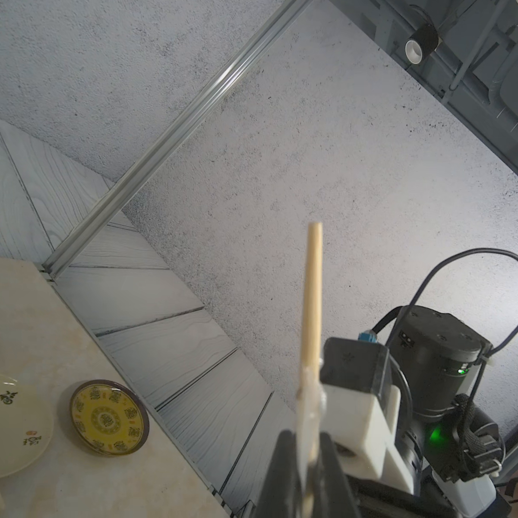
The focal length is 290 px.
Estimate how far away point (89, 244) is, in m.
0.732
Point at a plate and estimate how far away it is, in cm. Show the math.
Location: (111, 423)
Edges: (86, 382), (132, 452)
Size in the image = √((132 − 86)² + (452 − 382)²) = 84 px
Actual size ≈ 14.0 cm
Distance = focal length × actual size ÷ size in the image = 290 × 14.0 ÷ 84 = 48.3 cm
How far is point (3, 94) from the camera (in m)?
0.483
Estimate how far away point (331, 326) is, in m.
0.683
